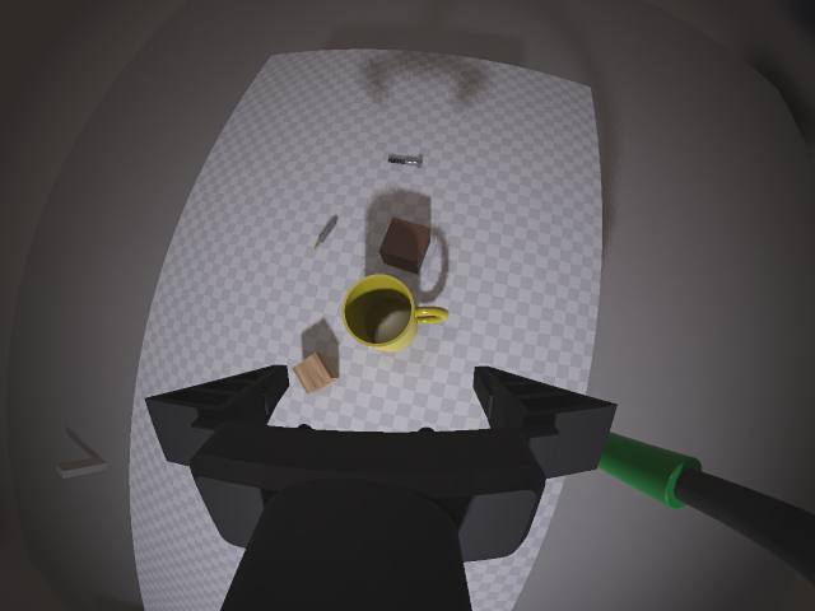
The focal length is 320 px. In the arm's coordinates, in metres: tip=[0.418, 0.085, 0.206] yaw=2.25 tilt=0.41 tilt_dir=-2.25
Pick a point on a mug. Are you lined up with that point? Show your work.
Mug: at (385, 313)
Going straight down, the gripper lands at: (411, 370)
Error right in the picture ≈ -0.034 m
Error up in the picture ≈ 0.074 m
Picture right, in the arm's axes = (cos(yaw), sin(yaw)) = (cos(2.25), sin(2.25)) = (-0.628, 0.778)
Picture up, in the arm's axes = (-sin(yaw), cos(yaw)) = (-0.778, -0.628)
Move = error right × picture right + error up × picture up = -0.034 × (-0.628, 0.778) + 0.074 × (-0.778, -0.628) = (-0.036, -0.073) m
Goal = tip + move = (0.418, 0.085) + (-0.036, -0.073) = (0.382, 0.012) m
Distance to move = √((-0.036)² + (-0.073)²) = 0.081 m
Lined up (within 0.02 m)? 0.081 ≥ 0.02, so no
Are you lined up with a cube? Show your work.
Cube: at (405, 245)
Going straight down, the gripper lands at: (411, 370)
Error right in the picture ≈ -0.003 m
Error up in the picture ≈ 0.150 m
Picture right, in the arm's axes = (cos(yaw), sin(yaw)) = (cos(2.25), sin(2.25)) = (-0.628, 0.778)
Picture up, in the arm's axes = (-sin(yaw), cos(yaw)) = (-0.778, -0.628)
Move = error right × picture right + error up × picture up = -0.003 × (-0.628, 0.778) + 0.150 × (-0.778, -0.628) = (-0.115, -0.097) m
Goal = tip + move = (0.418, 0.085) + (-0.115, -0.097) = (0.303, -0.012) m
Distance to move = √((-0.115)² + (-0.097)²) = 0.150 m
Lined up (within 0.02 m)? 0.150 ≥ 0.02, so no
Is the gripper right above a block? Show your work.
Block: at (315, 373)
Going straight down, the gripper lands at: (411, 370)
Error right in the picture ≈ -0.115 m
Error up in the picture ≈ -0.004 m
Picture right, in the arm's axes = (cos(yaw), sin(yaw)) = (cos(2.25), sin(2.25)) = (-0.628, 0.778)
Picture up, in the arm's axes = (-sin(yaw), cos(yaw)) = (-0.778, -0.628)
Move = error right × picture right + error up × picture up = -0.115 × (-0.628, 0.778) + (-0.004) × (-0.778, -0.628) = (0.075, -0.087) m
Goal = tip + move = (0.418, 0.085) + (0.075, -0.087) = (0.493, -0.002) m
Distance to move = √(0.075² + (-0.087)²) = 0.115 m
Lined up (within 0.02 m)? 0.115 ≥ 0.02, so no
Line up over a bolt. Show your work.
Bolt: at (406, 162)
Going straight down, the gripper lands at: (411, 370)
Error right in the picture ≈ -0.004 m
Error up in the picture ≈ 0.304 m
Picture right, in the arm's axes = (cos(yaw), sin(yaw)) = (cos(2.25), sin(2.25)) = (-0.628, 0.778)
Picture up, in the arm's axes = (-sin(yaw), cos(yaw)) = (-0.778, -0.628)
Move = error right × picture right + error up × picture up = -0.004 × (-0.628, 0.778) + 0.304 × (-0.778, -0.628) = (-0.234, -0.194) m
Goal = tip + move = (0.418, 0.085) + (-0.234, -0.194) = (0.184, -0.109) m
Distance to move = √((-0.234)² + (-0.194)²) = 0.304 m
Already lined up (within 0.02 m)? 0.304 ≥ 0.02, so no
